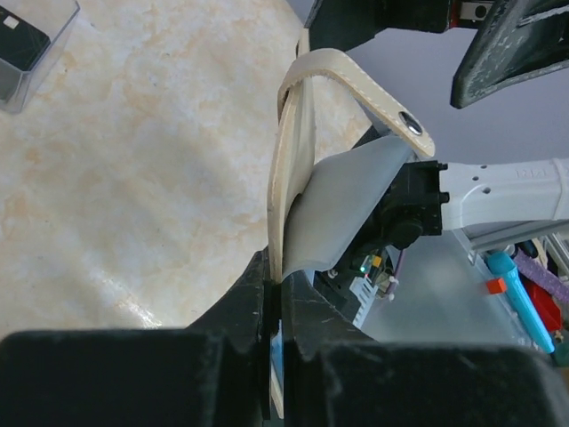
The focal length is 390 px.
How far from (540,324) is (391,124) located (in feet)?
2.937

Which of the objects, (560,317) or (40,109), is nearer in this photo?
(40,109)

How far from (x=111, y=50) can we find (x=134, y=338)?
1.471 ft

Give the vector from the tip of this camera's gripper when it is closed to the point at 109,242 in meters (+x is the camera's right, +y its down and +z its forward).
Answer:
(-0.152, 0.006, 0.187)

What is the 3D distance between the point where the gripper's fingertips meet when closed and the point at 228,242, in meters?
0.276

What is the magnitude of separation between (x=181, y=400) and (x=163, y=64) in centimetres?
47.3

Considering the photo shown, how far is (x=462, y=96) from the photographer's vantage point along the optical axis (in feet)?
0.474

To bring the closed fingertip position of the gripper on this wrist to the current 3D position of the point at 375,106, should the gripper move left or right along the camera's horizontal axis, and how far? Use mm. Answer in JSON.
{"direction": "right", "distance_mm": 30}

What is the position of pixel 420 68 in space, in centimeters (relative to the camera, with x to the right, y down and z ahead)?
(23.7, -25.3, 67.6)

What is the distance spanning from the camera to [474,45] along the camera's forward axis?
0.468ft

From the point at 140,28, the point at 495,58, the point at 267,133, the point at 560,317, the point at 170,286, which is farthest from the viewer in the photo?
the point at 560,317

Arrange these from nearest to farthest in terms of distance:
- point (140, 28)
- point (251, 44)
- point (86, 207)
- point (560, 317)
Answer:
point (86, 207) → point (140, 28) → point (251, 44) → point (560, 317)

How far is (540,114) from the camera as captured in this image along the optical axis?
62.6 cm

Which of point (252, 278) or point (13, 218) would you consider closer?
point (252, 278)

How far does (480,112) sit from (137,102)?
567mm

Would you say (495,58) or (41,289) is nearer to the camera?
(495,58)

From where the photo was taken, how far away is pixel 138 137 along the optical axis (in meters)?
0.390

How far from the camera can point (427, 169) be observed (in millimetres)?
452

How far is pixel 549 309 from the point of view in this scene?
86.1 cm

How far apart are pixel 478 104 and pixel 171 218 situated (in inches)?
22.10

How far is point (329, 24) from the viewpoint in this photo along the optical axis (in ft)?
0.670

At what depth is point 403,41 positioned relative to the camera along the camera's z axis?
26.06 inches

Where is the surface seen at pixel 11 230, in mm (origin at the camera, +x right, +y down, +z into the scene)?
(-212, 13, 290)

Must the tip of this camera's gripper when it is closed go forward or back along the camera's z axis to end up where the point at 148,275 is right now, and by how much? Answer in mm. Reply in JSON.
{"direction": "forward", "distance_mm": 200}

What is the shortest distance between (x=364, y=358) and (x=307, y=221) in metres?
0.095

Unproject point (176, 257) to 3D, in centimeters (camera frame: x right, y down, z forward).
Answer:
(-10.6, 4.3, 37.4)

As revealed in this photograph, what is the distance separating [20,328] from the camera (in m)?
0.274
